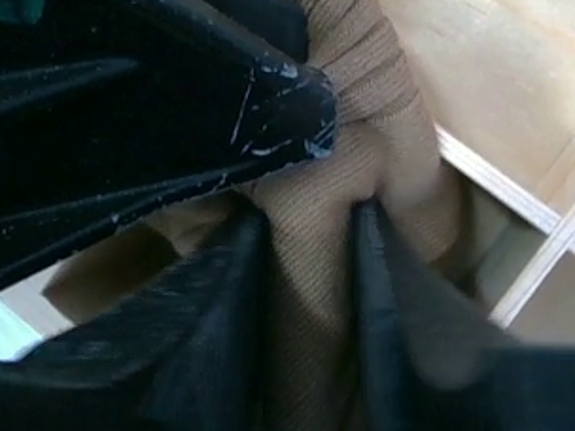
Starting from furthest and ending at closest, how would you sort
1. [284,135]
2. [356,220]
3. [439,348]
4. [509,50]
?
[509,50]
[356,220]
[284,135]
[439,348]

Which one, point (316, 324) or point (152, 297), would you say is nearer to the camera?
point (152, 297)

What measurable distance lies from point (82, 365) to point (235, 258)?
4.4 centimetres

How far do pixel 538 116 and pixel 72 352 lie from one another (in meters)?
0.133

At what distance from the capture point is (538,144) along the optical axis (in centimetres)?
17.7

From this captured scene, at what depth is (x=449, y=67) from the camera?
0.591 feet

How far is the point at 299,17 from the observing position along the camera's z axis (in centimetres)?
12.4

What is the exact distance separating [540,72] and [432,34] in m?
0.028

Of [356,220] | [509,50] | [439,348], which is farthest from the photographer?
[509,50]

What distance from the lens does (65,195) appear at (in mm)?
99

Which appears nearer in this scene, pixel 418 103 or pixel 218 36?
pixel 218 36

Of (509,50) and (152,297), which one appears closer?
(152,297)

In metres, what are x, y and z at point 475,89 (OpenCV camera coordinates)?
(0.047, -0.031, 0.179)

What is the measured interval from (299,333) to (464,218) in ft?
0.143

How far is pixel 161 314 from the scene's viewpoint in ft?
0.300

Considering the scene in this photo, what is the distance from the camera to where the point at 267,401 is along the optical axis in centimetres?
12.9

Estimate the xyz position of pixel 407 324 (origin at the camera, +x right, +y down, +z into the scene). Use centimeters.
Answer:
(1.4, 1.2, 8.7)

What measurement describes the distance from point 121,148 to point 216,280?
0.022 m

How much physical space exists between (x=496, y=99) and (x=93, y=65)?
11.8cm

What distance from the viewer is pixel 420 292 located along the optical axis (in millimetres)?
98

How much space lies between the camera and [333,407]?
0.427ft

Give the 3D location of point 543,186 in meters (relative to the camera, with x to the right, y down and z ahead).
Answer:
(0.062, -0.007, 0.175)

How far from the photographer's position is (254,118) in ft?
0.331
